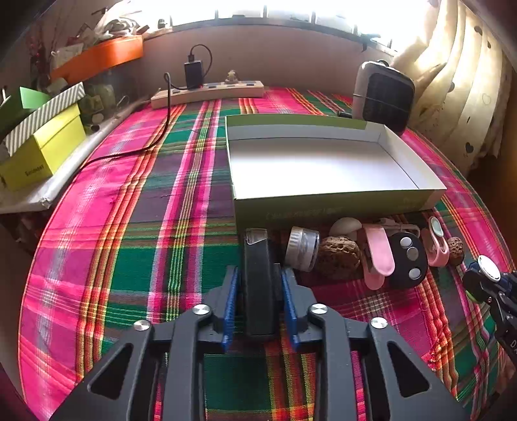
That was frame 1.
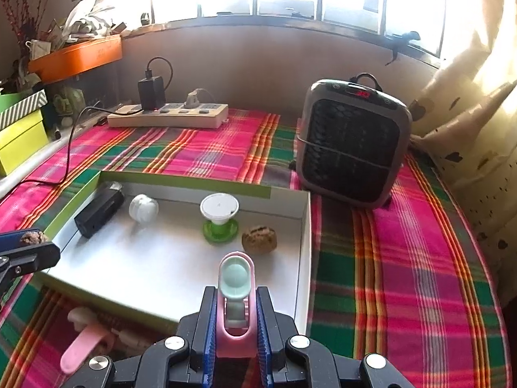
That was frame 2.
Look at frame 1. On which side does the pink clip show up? right
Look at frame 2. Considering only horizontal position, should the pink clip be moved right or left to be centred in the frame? right
